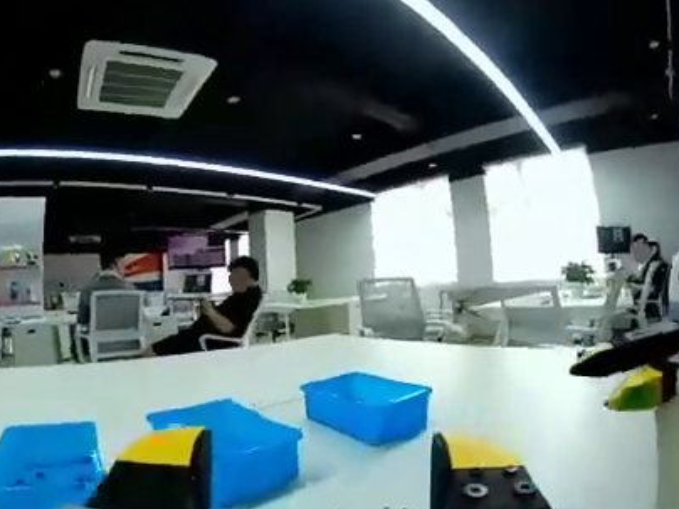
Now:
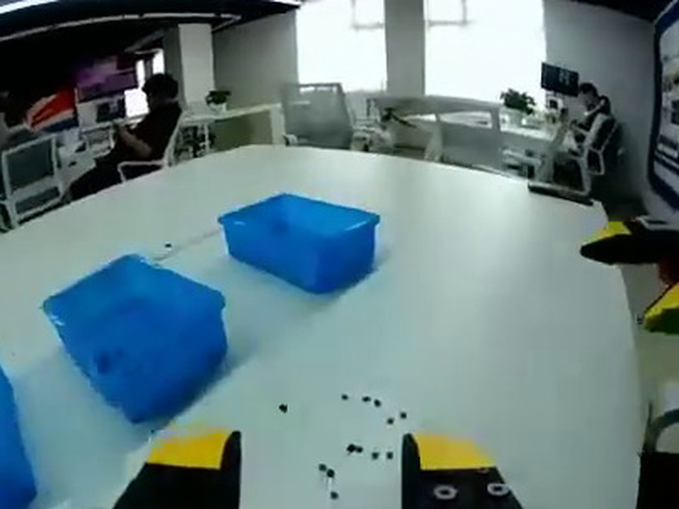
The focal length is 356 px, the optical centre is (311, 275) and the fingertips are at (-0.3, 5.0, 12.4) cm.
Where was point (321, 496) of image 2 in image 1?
out of view
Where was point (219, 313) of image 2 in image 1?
[295, 443]
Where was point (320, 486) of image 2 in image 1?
out of view
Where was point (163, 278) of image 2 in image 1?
[253, 417]
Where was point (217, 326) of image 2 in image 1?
[292, 453]
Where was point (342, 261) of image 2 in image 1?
[399, 422]
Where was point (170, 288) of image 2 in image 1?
[256, 426]
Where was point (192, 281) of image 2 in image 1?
[275, 422]
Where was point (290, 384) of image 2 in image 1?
[345, 500]
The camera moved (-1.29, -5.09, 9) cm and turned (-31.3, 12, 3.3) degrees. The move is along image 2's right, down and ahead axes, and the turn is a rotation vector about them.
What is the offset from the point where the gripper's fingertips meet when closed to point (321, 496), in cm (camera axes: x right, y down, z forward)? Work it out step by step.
Match in image 1: out of view, so can't triangulate
Depth by eye: about 18.0 cm
Right of the camera: about 0.6 cm
Down from the camera: about 13.0 cm
From the fingertips = (right, down, depth) - fingertips = (0.6, 13.0, 18.0) - (-0.3, 5.0, 12.4) = (0.9, 8.0, 5.6) cm
If I closed now, would that point be between the fingertips? no
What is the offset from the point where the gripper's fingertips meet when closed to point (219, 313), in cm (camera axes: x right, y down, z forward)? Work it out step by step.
Match in image 1: (295, 443)
Lens distortion: too large to triangulate
Depth by eye: about 27.3 cm
Right of the camera: about -7.3 cm
Down from the camera: about 3.0 cm
From the fingertips = (right, down, depth) - fingertips = (-7.3, 3.0, 27.3) - (-0.3, 5.0, 12.4) = (-7.0, -2.0, 14.9) cm
If I closed now, would that point be between the fingertips? no
